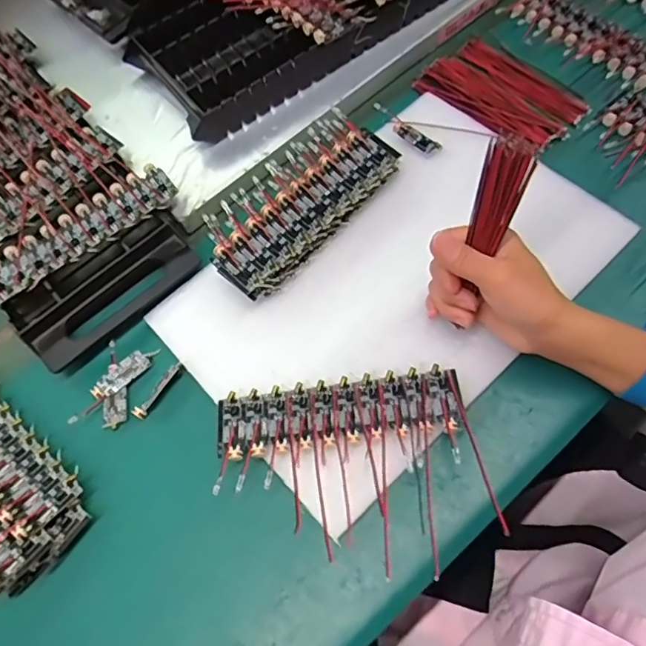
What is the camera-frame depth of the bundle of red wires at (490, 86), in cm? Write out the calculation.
Edges: (434, 62), (566, 131)
True span across the line of sight ≈ 13.5 cm
Span in pixels = √((566 - 434)² + (131 - 62)²) = 149 px
Focal length ≈ 530 px
Distance from the camera = focal length × true span / span in pixels = 530 × 13.5 / 149 = 48.0 cm
